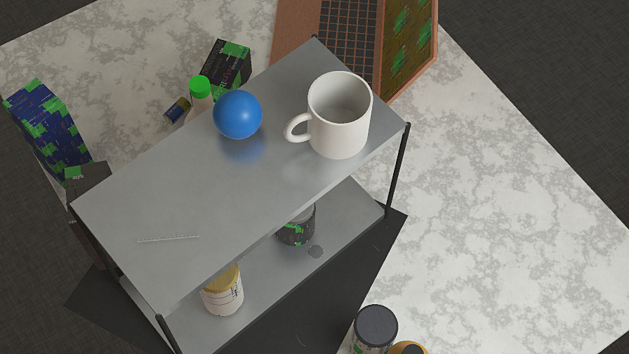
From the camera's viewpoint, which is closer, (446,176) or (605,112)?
(446,176)

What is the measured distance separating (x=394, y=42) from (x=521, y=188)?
357 mm

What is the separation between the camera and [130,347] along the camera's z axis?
208.8 centimetres

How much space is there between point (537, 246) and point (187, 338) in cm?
60.9

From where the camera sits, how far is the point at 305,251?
4.184 ft

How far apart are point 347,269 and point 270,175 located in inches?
13.04

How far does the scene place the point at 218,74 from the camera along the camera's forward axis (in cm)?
136.6

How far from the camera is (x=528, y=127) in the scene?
1.42 meters

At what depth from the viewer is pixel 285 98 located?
106.8cm

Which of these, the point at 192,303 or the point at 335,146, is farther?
the point at 192,303

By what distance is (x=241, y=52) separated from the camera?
1.39 metres

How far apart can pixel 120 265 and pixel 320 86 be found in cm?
34.2

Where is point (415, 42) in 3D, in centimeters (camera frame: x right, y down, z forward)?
(17.7, -23.6, 133.2)

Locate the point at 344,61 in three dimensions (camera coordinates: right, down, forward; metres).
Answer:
(0.057, -0.222, 1.463)

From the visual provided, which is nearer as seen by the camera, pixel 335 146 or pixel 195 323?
pixel 335 146

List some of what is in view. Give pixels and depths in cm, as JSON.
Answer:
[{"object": "mug", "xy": [337, 107], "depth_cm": 105.7}, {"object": "ball", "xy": [237, 114], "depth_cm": 98.3}, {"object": "can", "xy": [373, 330], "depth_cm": 110.9}]

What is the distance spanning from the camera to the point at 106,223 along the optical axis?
3.204 ft

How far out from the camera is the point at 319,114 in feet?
3.45
